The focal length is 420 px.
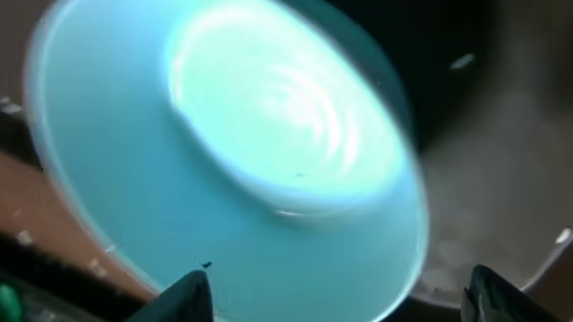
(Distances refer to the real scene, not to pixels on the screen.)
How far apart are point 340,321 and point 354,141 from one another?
0.189ft

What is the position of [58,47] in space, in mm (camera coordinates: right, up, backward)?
(-61, 31, -120)

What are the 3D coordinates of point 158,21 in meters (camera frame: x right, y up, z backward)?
(-0.040, 0.044, -0.137)

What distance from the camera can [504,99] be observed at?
4.49 inches

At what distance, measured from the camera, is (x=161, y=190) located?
168 millimetres

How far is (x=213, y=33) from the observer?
14.3 cm

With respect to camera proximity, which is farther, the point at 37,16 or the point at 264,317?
the point at 37,16

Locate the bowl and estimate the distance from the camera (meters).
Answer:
(232, 140), 0.163 meters

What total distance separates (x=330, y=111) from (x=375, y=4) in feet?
0.124

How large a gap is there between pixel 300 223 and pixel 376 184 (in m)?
0.038

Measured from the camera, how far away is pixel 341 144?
14.5 centimetres

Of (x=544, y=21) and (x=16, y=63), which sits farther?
(x=16, y=63)

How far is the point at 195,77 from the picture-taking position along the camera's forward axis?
15.5 centimetres

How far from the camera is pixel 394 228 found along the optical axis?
13.2 cm

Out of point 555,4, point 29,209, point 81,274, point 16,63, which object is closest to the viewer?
point 555,4

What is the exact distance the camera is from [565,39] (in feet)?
0.328

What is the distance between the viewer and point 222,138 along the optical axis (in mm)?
165

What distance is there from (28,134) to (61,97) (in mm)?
105
